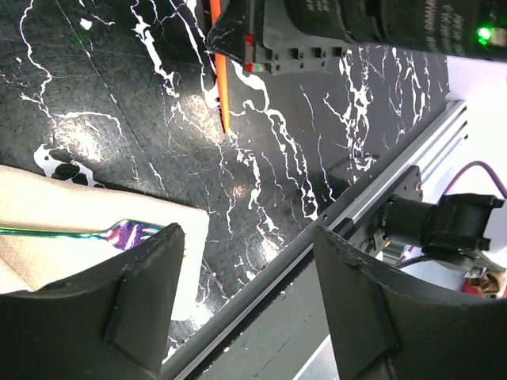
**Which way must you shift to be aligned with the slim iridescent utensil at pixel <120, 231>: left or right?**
Pretty sure it's left.

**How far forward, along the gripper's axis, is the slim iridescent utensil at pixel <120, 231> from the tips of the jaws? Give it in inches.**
Roughly 1.4 inches ahead of the tips.

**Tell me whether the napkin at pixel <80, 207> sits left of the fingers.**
Yes

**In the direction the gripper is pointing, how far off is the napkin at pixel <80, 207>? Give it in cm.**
3.6 centimetres forward.

